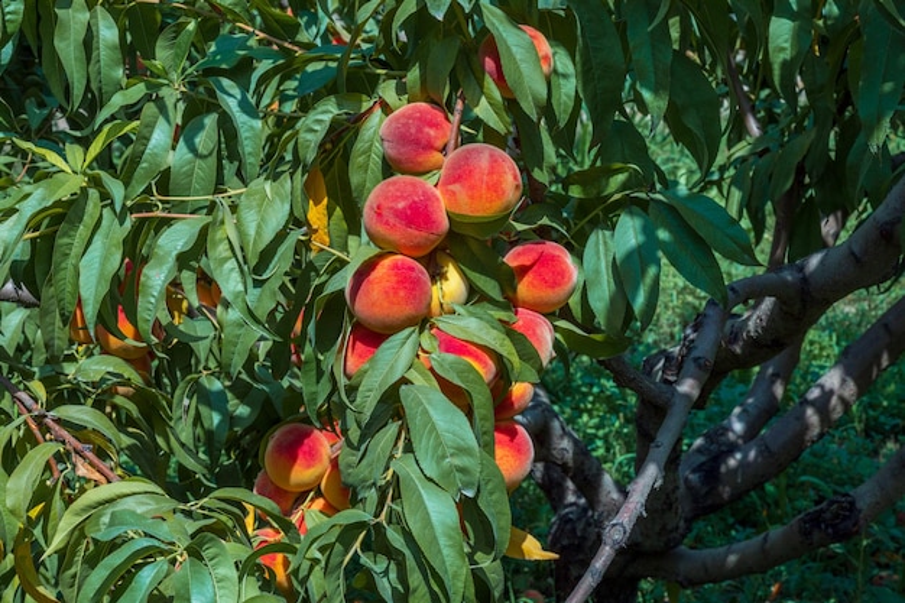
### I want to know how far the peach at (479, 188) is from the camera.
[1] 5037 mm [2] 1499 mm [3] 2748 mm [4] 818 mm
2

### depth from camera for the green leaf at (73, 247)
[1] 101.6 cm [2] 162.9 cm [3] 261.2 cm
2

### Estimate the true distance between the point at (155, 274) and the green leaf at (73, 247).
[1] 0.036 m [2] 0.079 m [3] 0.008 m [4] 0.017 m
2

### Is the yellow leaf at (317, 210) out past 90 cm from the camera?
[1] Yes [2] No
1

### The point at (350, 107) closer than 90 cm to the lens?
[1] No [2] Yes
1

